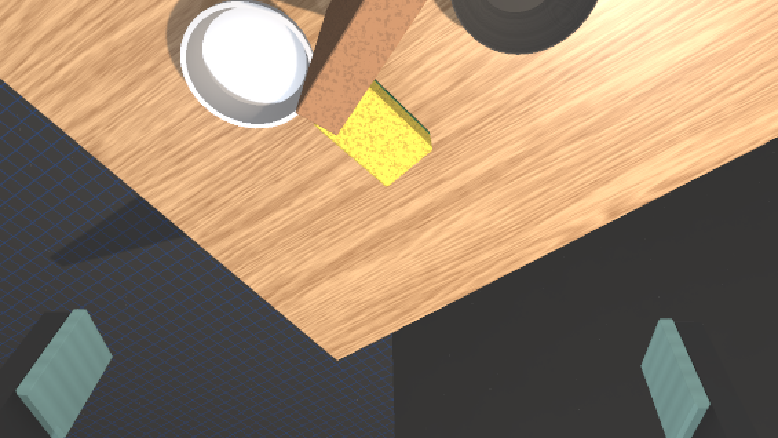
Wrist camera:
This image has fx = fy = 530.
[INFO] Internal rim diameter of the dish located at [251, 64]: 3.8 inches
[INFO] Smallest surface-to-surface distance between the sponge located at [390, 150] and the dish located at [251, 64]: 0.6 inches
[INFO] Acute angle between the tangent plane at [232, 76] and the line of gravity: 90°
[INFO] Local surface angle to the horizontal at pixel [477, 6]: 47°
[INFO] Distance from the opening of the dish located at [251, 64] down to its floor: 1.0 inches
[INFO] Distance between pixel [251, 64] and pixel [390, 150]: 5.4 inches
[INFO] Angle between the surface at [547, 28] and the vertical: 40°
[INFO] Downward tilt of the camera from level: 54°
